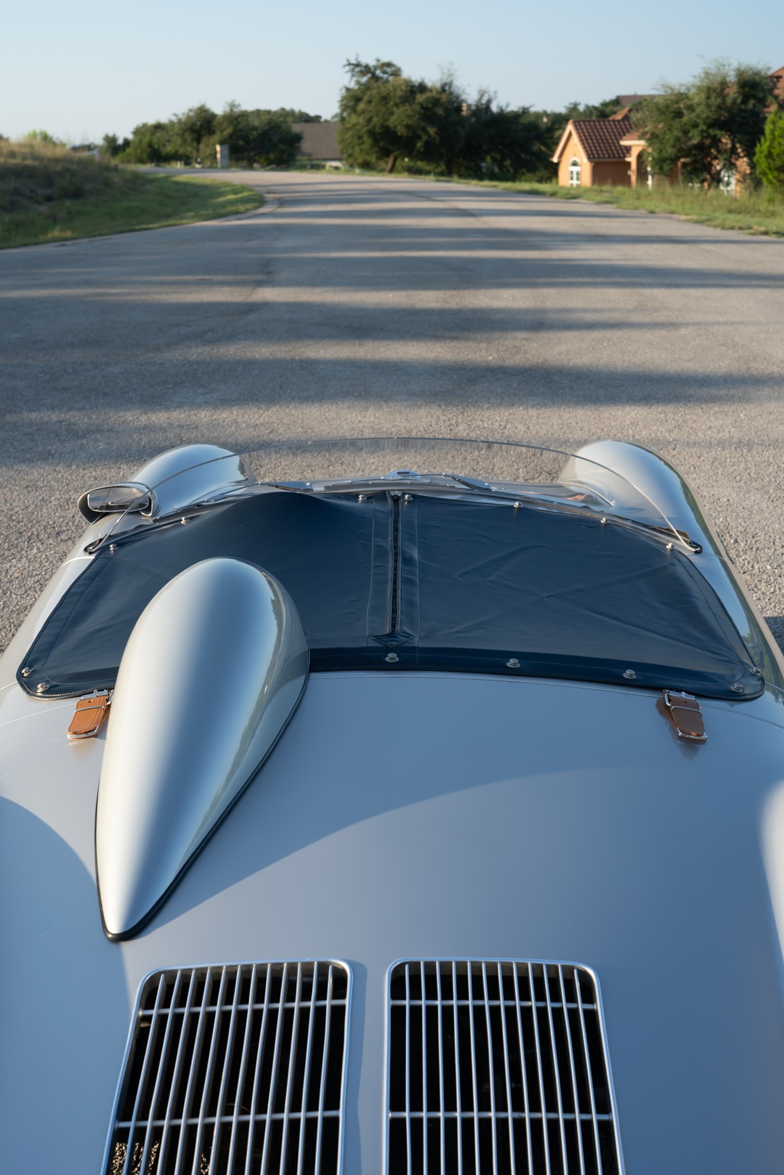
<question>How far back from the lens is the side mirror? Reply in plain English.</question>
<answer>The camera is 1.83 m from the side mirror.</answer>
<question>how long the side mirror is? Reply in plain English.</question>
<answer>Roughly 0.12 m.</answer>
